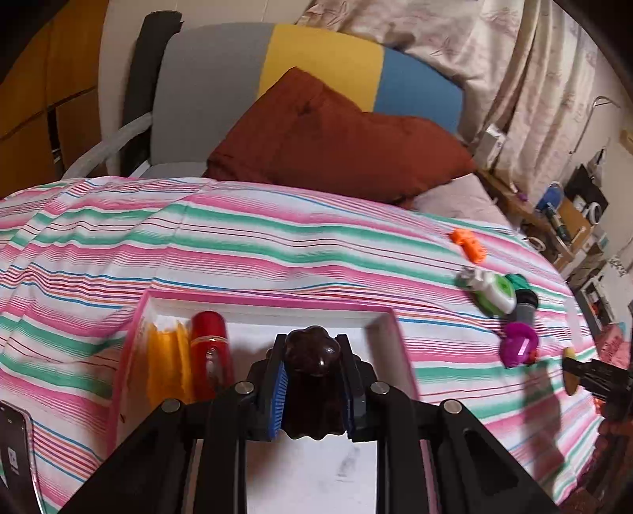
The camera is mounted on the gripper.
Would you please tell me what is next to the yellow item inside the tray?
A red cylindrical object
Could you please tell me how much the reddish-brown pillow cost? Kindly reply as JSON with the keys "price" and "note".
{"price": null, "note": "The price can't be told from the photo."}
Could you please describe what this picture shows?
A black gripper reaches over a pink-rimmed white tray on a striped cloth, with a few small colourful objects nearby and a reddish-brown pillow and a curtain in the background.
Which of the point located at x=165, y=367 or the surface at x=423, y=310 is the shorter distance from the camera?
the point located at x=165, y=367
camera-to-brown pillow located at x=336, y=138 minus camera-to-pink-rimmed white tray located at x=272, y=307?
19.3 cm
